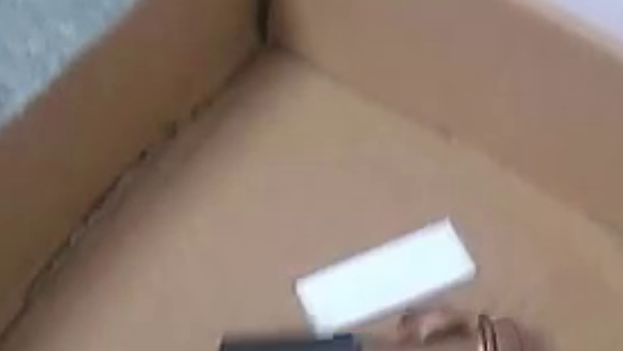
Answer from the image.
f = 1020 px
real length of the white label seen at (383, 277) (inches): 2.0
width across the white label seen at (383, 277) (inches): 0.8
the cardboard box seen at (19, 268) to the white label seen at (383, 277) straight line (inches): 3.7
